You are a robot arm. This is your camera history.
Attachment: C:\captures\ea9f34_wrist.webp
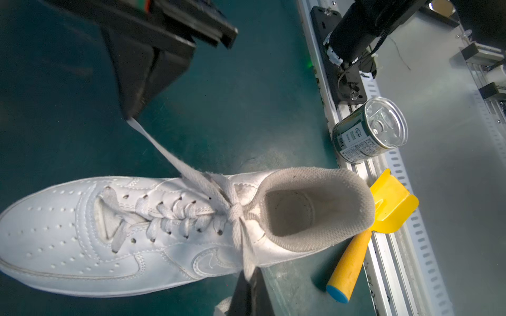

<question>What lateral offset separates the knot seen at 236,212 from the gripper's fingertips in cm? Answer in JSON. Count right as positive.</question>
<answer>{"right_cm": -0.7}</answer>
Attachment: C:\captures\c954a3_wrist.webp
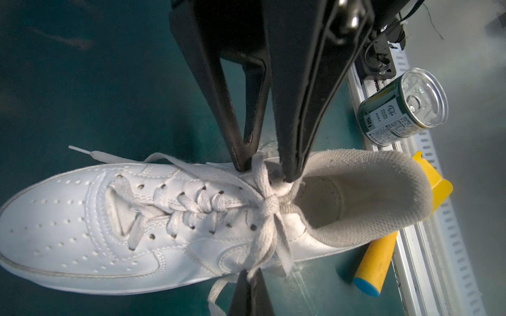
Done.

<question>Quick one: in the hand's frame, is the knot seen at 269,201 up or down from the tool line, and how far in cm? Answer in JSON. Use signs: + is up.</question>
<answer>{"up_cm": 3.4}</answer>
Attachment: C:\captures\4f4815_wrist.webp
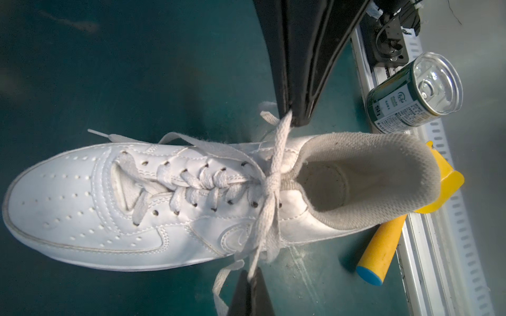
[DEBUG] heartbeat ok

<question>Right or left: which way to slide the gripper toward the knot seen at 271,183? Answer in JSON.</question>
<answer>{"value": "right"}</answer>
